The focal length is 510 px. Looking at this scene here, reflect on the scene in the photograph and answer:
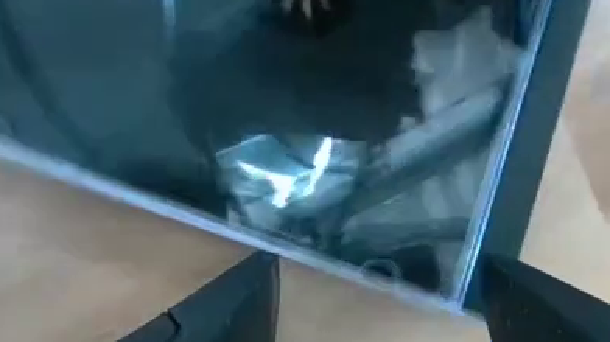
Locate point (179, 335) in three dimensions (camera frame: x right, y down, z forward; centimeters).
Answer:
(-1.7, 2.2, 6.9)

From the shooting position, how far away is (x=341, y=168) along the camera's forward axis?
122 millimetres

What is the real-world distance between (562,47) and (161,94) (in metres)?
0.114

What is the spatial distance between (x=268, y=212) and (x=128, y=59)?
0.045 m

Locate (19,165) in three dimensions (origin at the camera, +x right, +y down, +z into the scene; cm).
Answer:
(-5.6, -0.1, 10.4)

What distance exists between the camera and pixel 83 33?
11.0cm

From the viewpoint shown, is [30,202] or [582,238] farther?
[582,238]

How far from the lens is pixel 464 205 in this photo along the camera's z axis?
0.427 ft

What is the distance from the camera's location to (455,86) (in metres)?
0.132

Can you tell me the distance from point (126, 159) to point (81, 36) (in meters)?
0.027

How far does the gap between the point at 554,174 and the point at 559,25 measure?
0.044m

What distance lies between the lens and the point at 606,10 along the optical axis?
15.2cm

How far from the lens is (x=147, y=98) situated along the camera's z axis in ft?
0.367

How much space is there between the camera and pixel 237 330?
0.075 m

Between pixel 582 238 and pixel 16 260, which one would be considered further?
pixel 582 238

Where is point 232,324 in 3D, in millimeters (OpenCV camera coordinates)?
(-10, 22, 72)

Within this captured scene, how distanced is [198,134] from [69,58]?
30 mm

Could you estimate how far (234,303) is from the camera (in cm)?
7.8

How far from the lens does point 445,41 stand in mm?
132

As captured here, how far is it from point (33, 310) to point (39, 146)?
0.032 metres
